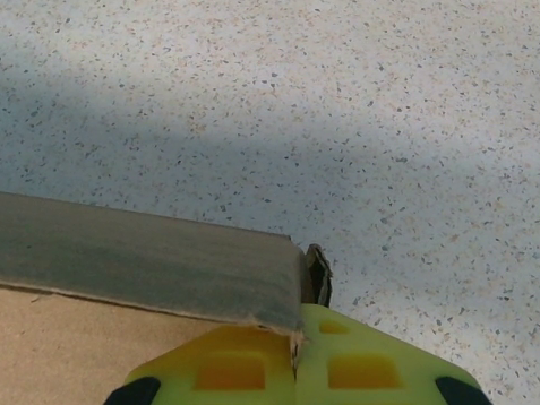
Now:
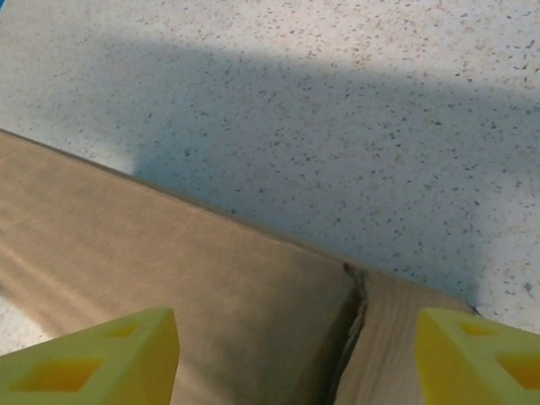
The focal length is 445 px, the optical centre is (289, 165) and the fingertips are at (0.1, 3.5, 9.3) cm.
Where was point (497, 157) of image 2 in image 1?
[318, 237]
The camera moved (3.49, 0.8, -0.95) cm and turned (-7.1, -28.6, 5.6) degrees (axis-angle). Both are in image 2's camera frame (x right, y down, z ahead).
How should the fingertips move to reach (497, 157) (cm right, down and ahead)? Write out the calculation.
Match in image 1: (318, 237)
Lens distortion: small
Without the rotation = (318, 237) rotated by (7.1, 28.6, -5.6) degrees = (574, 172)
Shift in x = 574 - 497 = 77 px
Pixels from centre = 574 - 289 = 285 px
Depth = (focal length * move right - pixels from centre * move ahead) / shift = (445 * 3.49 - 285 * (-0.95)) / 77 = (1553.05 - (-270.75)) / 77 = 1823.8 / 77 = 23.7 cm
Right of the camera = (x - centre x) * depth / focal length = (497 - 289) * 23.7 / 445 = 11.1 cm
Down from the camera = (y - centre y) * depth / focal length = (157 - 165) * 23.7 / 445 = -0.4 cm
From the fingertips = (right, down, depth) - fingertips = (11.1, -0.4, 23.7) - (0.1, 3.5, 9.3) = (11.0, -3.9, 14.4) cm
Would closing now pinch that exact spot? no
